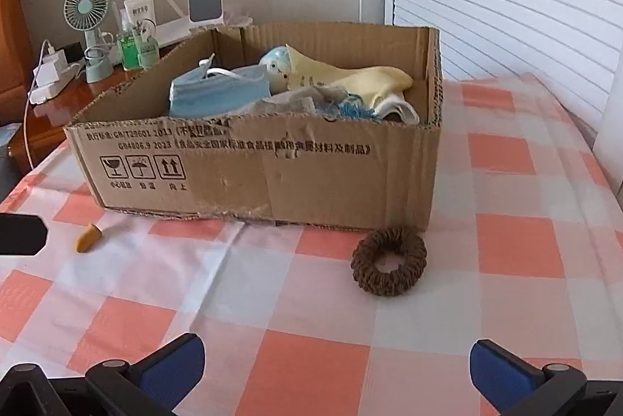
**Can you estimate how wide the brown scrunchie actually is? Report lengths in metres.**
0.041 m

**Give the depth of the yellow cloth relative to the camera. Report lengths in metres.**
0.345 m

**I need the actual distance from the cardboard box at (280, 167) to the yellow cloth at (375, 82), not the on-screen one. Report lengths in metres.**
0.165 m

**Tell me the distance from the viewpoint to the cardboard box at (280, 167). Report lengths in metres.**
0.230 m

